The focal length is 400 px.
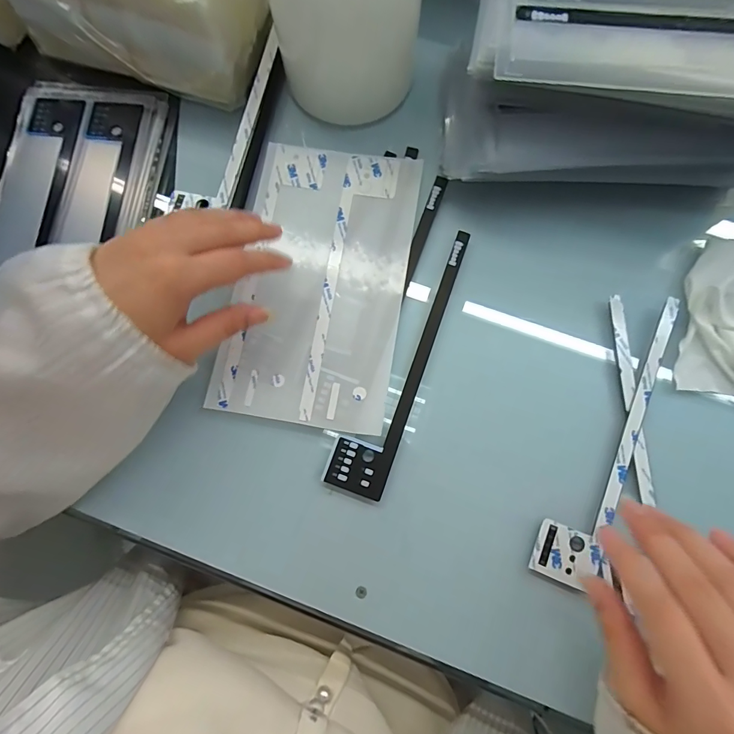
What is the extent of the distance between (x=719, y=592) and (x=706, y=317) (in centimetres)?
20.3

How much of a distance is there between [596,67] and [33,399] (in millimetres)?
366

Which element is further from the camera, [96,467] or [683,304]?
[683,304]

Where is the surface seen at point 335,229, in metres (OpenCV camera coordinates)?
(-0.026, -0.112, 0.327)

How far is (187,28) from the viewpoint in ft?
0.907

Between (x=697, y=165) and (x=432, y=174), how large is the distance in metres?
0.195

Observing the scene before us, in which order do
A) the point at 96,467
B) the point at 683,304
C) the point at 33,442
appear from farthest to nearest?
1. the point at 683,304
2. the point at 96,467
3. the point at 33,442

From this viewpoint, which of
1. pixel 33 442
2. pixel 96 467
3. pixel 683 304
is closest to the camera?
pixel 33 442

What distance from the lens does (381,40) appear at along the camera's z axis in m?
0.298

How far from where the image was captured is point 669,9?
0.238 m

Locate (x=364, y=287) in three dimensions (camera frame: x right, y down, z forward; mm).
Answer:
(-2, -64, 319)

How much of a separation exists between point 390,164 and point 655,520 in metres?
0.314

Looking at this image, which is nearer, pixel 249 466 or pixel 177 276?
pixel 177 276

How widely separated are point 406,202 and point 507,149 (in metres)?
0.084

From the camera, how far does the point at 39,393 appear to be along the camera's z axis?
201 millimetres

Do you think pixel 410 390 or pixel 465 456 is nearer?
pixel 410 390

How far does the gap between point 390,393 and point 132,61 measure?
1.115 ft

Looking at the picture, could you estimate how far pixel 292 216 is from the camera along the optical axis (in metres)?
0.331

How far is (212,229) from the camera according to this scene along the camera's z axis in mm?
244

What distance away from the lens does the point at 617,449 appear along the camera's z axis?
292mm

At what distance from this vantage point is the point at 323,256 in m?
0.323

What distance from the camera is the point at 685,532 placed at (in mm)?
215

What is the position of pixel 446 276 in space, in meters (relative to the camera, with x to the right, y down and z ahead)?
(0.064, -0.073, 0.321)
